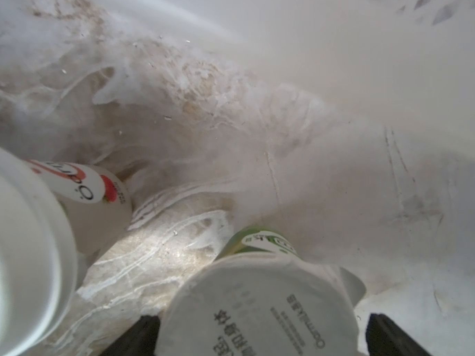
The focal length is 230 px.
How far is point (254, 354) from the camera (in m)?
0.08
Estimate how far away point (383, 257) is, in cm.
15.1
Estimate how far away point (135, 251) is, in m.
0.14
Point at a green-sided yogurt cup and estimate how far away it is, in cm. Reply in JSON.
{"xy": [253, 343], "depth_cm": 8.2}
